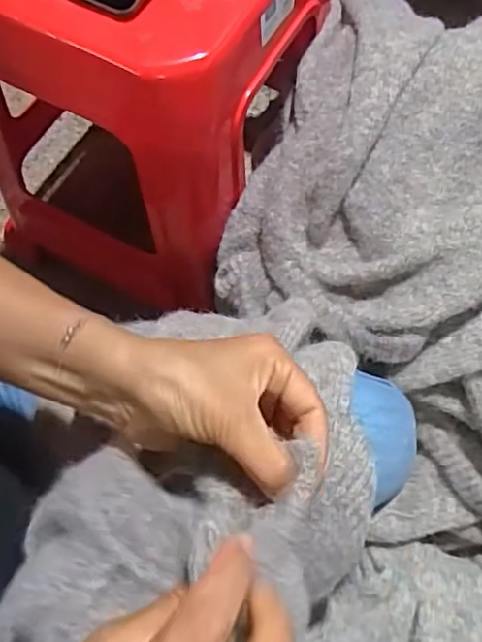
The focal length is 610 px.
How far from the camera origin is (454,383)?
605 millimetres

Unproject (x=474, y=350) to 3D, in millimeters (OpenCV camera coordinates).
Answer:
(220, 24, 569)

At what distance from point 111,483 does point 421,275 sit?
0.348 m

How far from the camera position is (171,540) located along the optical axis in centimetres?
31.7

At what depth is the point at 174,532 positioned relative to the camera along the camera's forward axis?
31.8cm

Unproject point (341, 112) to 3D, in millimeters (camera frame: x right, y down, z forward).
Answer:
(104, -215, 593)

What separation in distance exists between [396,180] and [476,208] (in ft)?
0.266

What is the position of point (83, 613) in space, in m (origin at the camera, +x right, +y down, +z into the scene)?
(-0.074, 0.137, 0.327)

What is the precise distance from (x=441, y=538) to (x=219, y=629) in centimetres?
51.0

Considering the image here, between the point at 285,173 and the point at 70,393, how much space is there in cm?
35.9

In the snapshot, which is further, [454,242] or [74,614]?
[454,242]

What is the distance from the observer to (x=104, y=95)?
525 millimetres

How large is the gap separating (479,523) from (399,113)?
0.436m

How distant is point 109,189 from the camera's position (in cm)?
100.8

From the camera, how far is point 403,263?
56.6 cm

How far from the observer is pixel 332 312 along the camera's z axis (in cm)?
61.7

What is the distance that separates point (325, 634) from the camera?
0.553 metres

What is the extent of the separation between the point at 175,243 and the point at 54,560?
43.7 cm

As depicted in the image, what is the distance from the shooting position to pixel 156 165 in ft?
2.147
